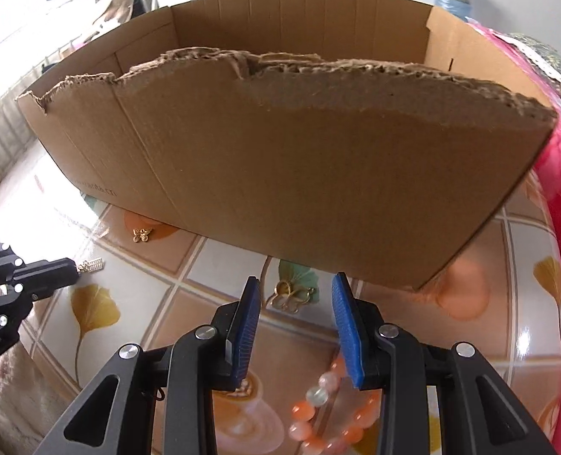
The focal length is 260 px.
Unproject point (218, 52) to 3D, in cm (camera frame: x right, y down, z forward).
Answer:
(-1.6, -4.4, 5.4)

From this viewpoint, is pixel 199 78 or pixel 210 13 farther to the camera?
pixel 210 13

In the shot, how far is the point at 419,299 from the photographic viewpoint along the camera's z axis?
0.405ft

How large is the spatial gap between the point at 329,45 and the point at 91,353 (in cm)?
32.9

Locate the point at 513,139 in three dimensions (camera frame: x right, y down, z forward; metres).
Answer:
(0.057, -0.021, 0.042)

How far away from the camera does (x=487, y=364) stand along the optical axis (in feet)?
0.171

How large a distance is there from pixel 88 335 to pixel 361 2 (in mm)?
345

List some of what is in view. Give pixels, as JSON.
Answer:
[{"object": "orange-and-white bead bracelet", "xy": [331, 419]}]

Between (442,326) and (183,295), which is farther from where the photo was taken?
(183,295)

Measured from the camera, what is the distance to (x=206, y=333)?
0.261 ft

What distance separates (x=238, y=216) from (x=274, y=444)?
112 millimetres

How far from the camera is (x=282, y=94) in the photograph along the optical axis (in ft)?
0.195

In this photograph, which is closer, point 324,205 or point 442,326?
point 324,205

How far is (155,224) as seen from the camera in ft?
0.553

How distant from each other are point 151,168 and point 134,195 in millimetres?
47

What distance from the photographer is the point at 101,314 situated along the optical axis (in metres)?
0.133

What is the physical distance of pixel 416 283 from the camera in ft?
0.387

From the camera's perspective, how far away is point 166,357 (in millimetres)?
72
